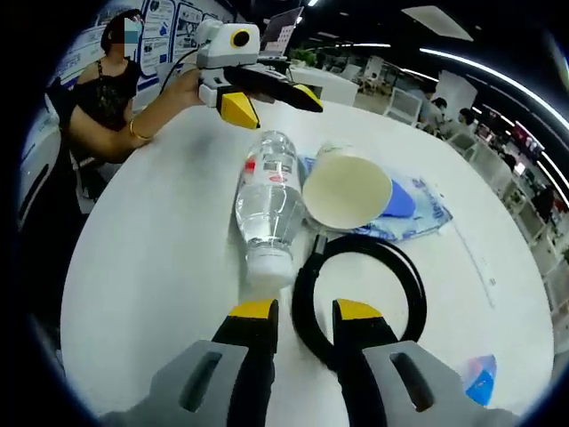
- object width the bottle: 2.2 in
- estimated depth of the paper cup located at (347, 190): 5.9 in
- sensor-to-bottle distance: 5.5 in
